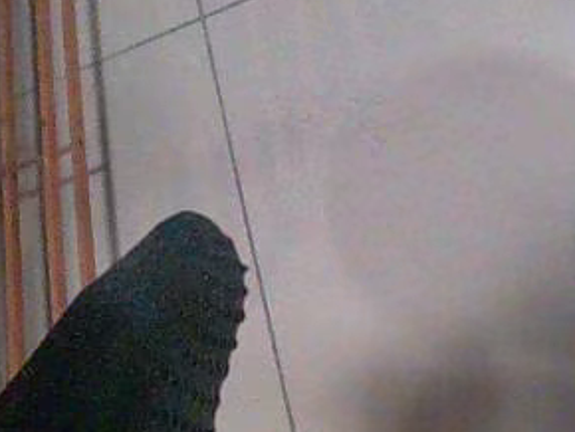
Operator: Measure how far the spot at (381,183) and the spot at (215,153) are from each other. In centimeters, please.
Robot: About 17.7 centimeters.
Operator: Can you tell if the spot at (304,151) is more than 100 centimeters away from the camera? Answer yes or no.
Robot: no
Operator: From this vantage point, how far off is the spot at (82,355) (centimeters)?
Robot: It's 7.5 centimeters away.
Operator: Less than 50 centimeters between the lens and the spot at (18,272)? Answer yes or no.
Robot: no
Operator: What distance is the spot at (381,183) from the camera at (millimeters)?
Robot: Roughly 737 millimeters.
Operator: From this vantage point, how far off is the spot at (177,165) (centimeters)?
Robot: It's about 82.2 centimeters away.
